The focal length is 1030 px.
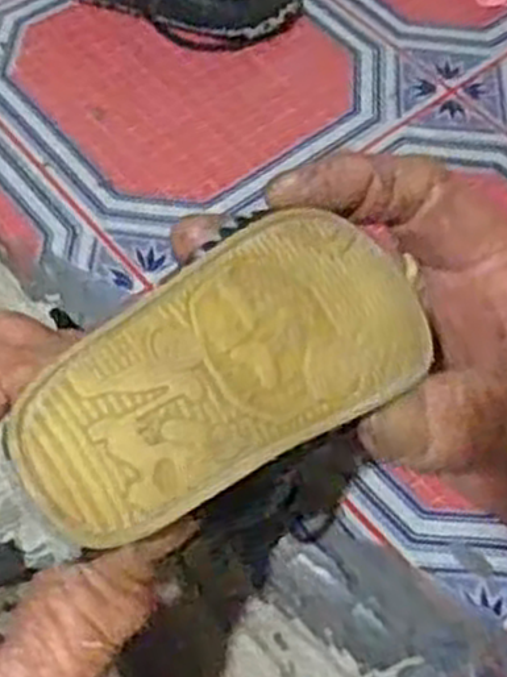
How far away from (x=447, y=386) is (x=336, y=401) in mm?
32

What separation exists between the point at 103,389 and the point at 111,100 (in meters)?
0.25

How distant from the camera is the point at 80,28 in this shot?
445 mm

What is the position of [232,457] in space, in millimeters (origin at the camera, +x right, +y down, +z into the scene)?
(-4, 24, 215)

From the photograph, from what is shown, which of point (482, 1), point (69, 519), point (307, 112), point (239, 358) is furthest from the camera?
point (482, 1)

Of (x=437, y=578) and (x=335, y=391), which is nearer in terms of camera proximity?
(x=335, y=391)

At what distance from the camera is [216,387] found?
0.22 meters

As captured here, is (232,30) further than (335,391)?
Yes

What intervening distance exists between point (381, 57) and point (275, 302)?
25.6 cm

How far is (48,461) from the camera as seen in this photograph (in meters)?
0.20

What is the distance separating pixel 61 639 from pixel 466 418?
0.10 metres

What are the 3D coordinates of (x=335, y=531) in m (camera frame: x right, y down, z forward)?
(0.025, 0.061, 0.340)

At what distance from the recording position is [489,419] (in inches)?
9.78

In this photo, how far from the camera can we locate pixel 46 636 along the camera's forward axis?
21.2cm

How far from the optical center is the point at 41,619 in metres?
0.21

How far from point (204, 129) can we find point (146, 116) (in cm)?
2.5

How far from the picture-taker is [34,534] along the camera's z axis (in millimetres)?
195

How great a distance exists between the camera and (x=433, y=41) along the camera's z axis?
0.46m

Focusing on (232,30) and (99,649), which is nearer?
(99,649)

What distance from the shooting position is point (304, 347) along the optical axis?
231 mm

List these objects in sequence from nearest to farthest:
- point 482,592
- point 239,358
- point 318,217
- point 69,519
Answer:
point 69,519 < point 239,358 < point 318,217 < point 482,592

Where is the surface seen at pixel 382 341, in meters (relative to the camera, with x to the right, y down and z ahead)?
(0.030, 0.000, 0.244)

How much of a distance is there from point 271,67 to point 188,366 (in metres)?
0.26
